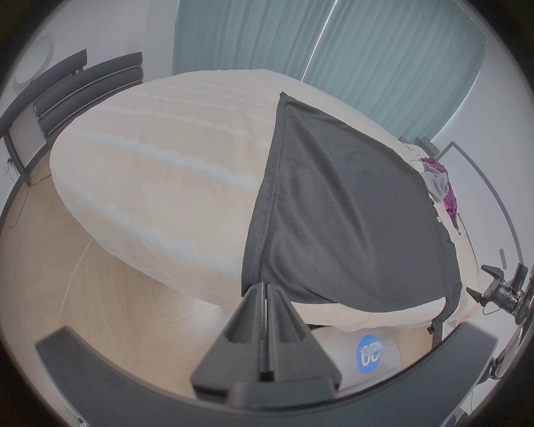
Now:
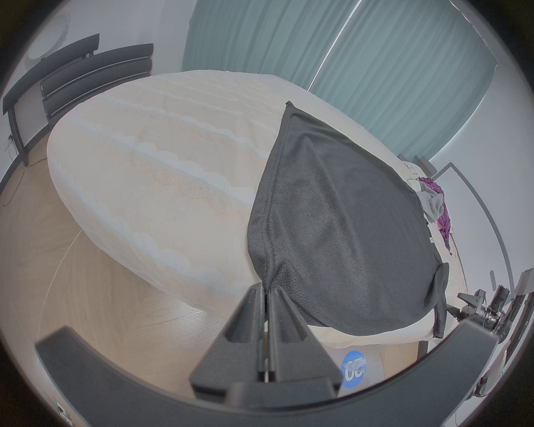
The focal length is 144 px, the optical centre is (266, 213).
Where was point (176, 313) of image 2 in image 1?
[190, 311]
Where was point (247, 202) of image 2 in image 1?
[249, 188]
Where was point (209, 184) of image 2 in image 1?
[211, 175]
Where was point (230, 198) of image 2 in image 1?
[233, 186]
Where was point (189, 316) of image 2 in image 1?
[203, 313]
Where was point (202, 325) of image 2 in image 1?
[217, 321]
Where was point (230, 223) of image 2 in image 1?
[234, 209]
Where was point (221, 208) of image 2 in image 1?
[225, 195]
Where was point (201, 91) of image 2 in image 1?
[195, 91]
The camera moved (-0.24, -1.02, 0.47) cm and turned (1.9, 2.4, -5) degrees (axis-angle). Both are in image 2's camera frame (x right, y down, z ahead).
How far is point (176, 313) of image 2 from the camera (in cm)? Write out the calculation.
Match in image 1: (190, 311)
Lens distortion: too large to triangulate
Depth: about 34.1 cm
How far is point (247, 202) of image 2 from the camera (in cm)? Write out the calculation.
Match in image 1: (249, 188)
Lens distortion: small
With the camera's turn undone = (249, 188) rotated by (-1.9, -2.4, 5) degrees = (245, 191)
Disparity in y = 191 - 202 = -11 px
Pixels from centre = 191 - 213 = -22 px
Depth = (focal length * move down - pixels from centre * move ahead) / disparity = (144 * (-1.02) - (-22) * 0.47) / (-11) = (-146.88 - (-10.34)) / (-11) = -136.54 / (-11) = 12.4 cm
